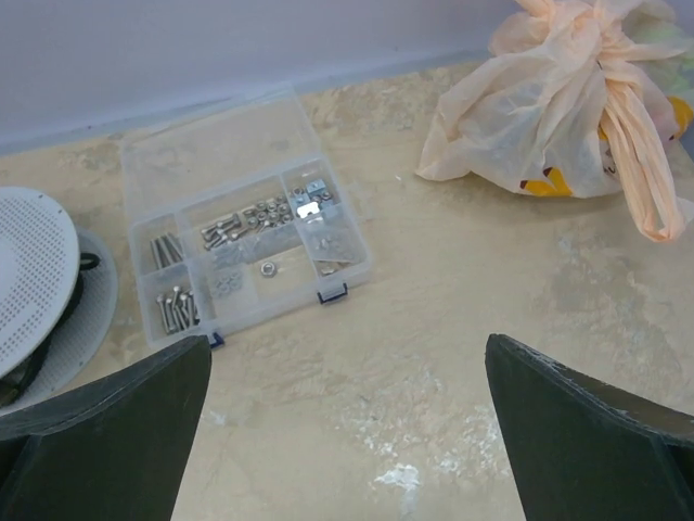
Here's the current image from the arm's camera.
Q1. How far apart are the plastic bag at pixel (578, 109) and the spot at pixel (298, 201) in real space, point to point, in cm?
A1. 26 cm.

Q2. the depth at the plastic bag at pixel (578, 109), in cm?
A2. 37 cm.

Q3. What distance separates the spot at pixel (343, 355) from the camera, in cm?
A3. 40 cm.

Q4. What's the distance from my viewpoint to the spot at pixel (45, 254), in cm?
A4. 40 cm.

